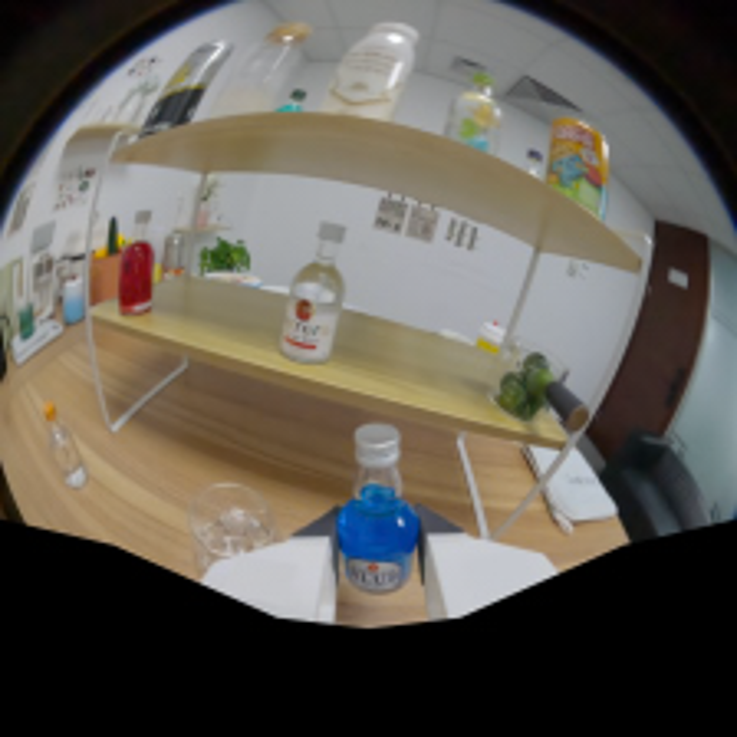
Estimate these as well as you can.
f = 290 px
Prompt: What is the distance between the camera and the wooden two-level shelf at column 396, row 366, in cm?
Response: The wooden two-level shelf at column 396, row 366 sits about 23.8 centimeters away.

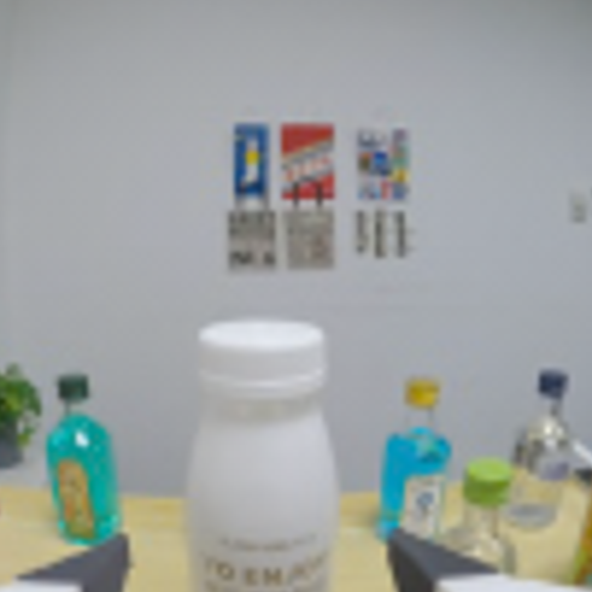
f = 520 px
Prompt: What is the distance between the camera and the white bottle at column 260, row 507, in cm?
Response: The white bottle at column 260, row 507 sits about 14.1 centimeters away.

